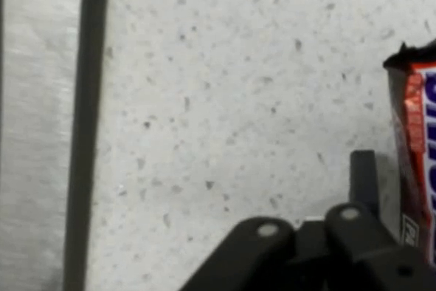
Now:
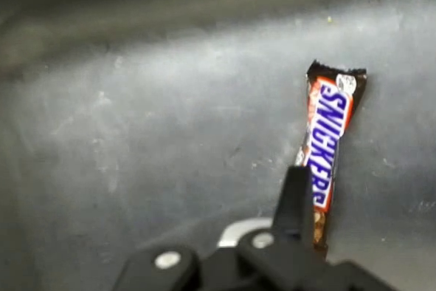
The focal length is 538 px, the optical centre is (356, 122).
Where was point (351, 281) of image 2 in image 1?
on the gripper
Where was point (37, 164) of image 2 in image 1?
out of view
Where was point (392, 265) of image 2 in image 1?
out of view
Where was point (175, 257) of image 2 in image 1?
on the gripper
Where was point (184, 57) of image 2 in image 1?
out of view
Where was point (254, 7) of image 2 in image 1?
out of view
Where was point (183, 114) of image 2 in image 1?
out of view
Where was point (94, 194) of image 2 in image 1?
out of view
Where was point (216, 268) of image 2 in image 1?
on the gripper
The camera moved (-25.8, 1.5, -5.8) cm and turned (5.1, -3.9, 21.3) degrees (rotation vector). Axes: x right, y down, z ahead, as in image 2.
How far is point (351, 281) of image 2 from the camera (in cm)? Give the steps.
Same point in image 1: it moves with the camera, so can't triangulate
Estimated depth ≈ 9.3 cm
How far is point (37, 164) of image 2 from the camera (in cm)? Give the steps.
Same point in image 1: out of view, so can't triangulate
Estimated depth ≈ 34.7 cm
